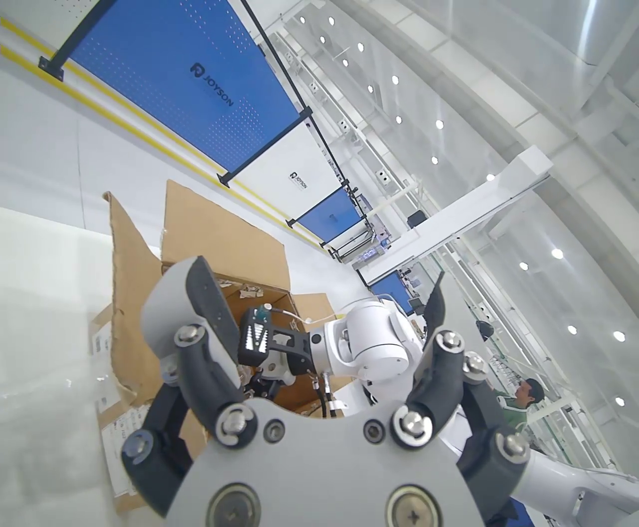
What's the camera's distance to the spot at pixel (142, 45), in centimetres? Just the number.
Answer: 134.5
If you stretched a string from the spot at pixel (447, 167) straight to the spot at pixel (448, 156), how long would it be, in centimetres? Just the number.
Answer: 29.3
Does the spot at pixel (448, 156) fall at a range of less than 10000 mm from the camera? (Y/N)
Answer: Y
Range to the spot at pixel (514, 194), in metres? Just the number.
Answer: 4.636
